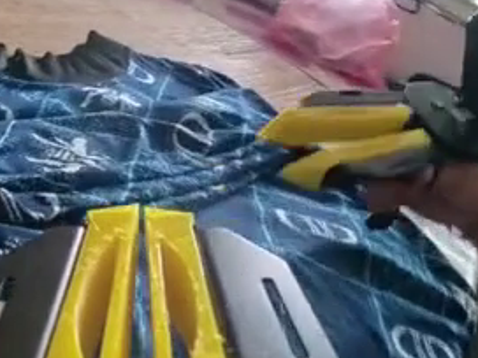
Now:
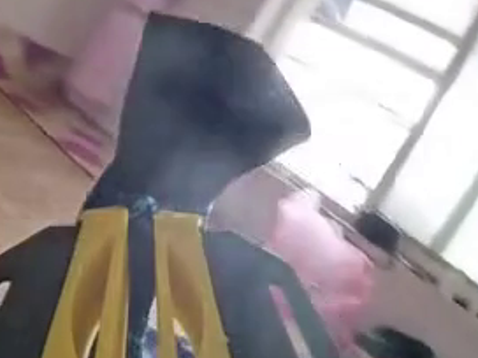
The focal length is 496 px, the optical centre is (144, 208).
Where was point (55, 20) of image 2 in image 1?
out of view
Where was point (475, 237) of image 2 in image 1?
out of view
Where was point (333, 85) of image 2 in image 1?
out of view
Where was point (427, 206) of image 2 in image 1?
out of view
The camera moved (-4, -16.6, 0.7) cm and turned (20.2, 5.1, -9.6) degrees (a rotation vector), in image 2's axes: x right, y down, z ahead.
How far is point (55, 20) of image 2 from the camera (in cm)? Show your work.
Same point in image 1: out of view, so can't triangulate
Estimated depth ≈ 256.7 cm
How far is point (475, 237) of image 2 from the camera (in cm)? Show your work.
Same point in image 1: out of view, so can't triangulate
Estimated depth ≈ 175.1 cm
